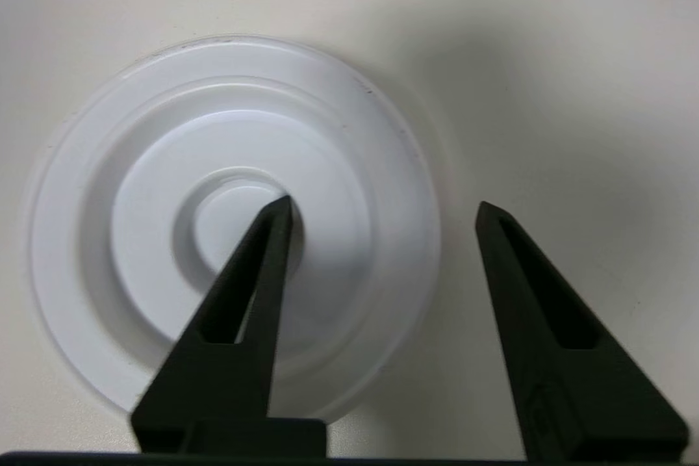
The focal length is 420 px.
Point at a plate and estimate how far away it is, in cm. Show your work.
Location: (240, 122)
Edges: (28, 216), (439, 235)
Span in the image = sqrt((439 - 28)**2 + (235 - 216)**2) = 411 px
Physical span ~ 13.0 cm
Distance from the camera = focal length * physical span / span in the image = 420 * 13.0 / 411 = 13.3 cm
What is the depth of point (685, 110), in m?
0.159
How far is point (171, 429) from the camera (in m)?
0.067
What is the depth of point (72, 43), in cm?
14.0
